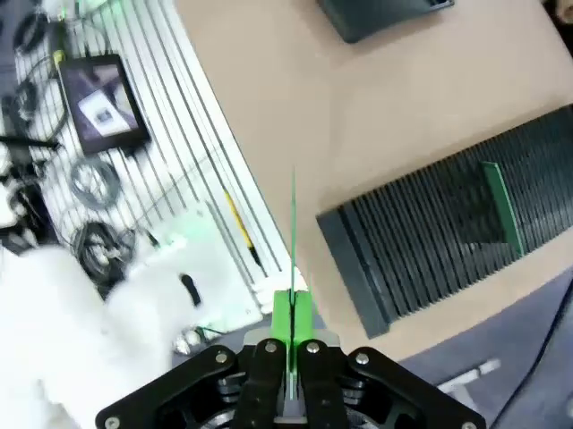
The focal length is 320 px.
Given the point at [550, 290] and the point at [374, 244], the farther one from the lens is the point at [550, 290].
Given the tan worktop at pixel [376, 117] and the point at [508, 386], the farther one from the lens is the point at [508, 386].
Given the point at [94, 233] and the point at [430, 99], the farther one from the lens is the point at [94, 233].
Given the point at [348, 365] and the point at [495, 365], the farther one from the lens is the point at [495, 365].
